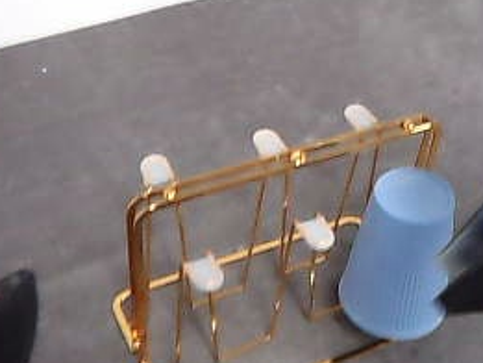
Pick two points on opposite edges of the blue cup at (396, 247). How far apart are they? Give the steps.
Actual size ~ 12.9 cm
Edge pixels: (388, 338), (404, 167)
Size in pixels = sqrt((404 - 388)**2 + (338 - 167)**2) = 172 px
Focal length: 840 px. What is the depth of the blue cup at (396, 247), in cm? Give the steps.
Depth = focal length * actual size / size in pixels = 840 * 12.9 / 172 = 63.0 cm
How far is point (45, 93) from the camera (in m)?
0.837
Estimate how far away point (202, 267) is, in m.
0.514
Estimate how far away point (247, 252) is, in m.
0.690
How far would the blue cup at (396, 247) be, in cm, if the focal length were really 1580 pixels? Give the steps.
Depth = focal length * actual size / size in pixels = 1580 * 12.9 / 172 = 118.5 cm
